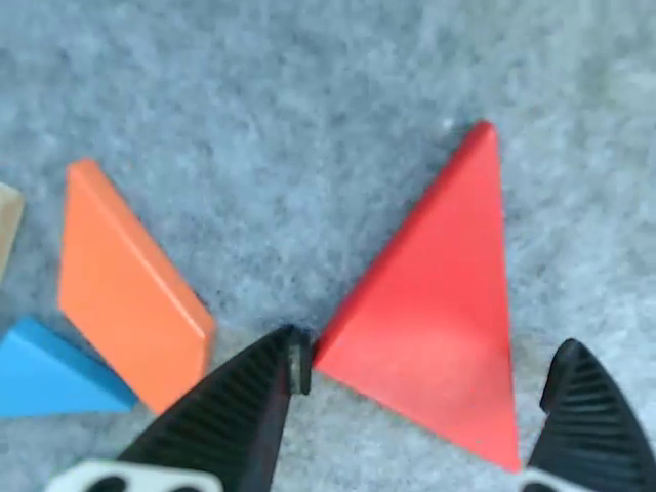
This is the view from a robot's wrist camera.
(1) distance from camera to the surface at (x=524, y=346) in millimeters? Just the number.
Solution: 121
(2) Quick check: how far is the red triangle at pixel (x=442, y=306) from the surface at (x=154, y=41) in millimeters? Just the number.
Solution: 84
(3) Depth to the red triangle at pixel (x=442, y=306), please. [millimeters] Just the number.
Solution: 107
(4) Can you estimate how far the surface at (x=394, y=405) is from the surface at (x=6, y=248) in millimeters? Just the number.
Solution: 100
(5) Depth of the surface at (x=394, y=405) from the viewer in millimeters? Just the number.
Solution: 118
